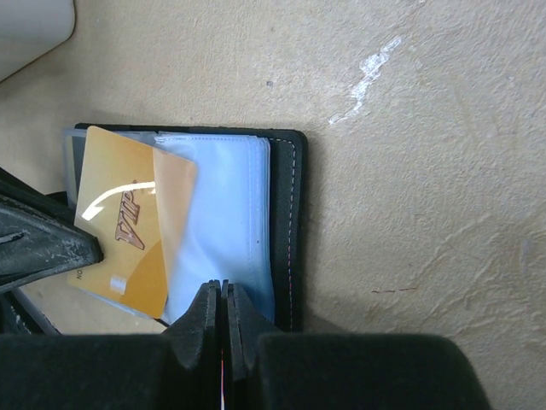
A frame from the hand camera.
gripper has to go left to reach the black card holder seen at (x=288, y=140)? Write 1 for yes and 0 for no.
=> 0
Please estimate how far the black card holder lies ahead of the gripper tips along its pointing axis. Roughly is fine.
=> Still 19 mm.
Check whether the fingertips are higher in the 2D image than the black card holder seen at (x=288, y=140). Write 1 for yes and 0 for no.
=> 0.
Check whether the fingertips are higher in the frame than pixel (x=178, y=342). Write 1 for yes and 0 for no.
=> 1.
